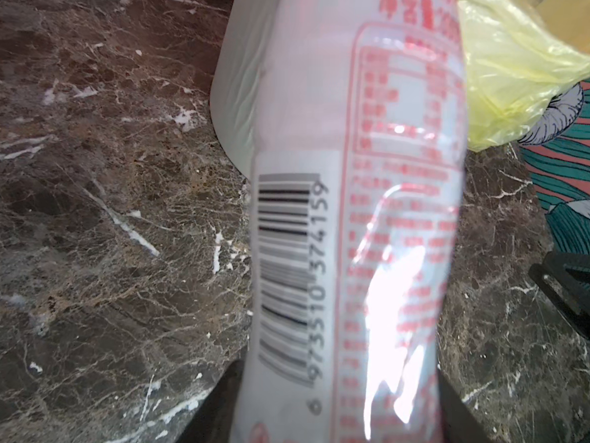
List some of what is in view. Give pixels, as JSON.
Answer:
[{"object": "barcode", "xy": [282, 259]}]

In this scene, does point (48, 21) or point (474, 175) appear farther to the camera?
point (474, 175)

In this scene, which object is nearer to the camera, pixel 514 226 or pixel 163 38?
pixel 163 38

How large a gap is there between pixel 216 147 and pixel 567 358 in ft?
2.144

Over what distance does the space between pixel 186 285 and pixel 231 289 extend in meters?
0.043

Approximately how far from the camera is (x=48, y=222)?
30.7 cm

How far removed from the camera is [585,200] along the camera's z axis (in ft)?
2.113

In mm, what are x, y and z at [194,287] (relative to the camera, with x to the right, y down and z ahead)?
(-93, 56, 340)

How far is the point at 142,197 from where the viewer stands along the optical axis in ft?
1.122

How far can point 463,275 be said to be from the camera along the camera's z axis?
19.74 inches

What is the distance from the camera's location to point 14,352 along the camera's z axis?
0.278 meters

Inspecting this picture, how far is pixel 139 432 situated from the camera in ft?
0.971

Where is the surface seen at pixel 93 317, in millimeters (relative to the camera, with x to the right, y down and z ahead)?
(-161, 71, 303)

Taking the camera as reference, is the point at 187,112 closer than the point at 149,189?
No

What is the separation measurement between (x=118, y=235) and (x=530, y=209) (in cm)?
71.0

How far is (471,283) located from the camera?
505mm

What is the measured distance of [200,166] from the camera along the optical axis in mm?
373
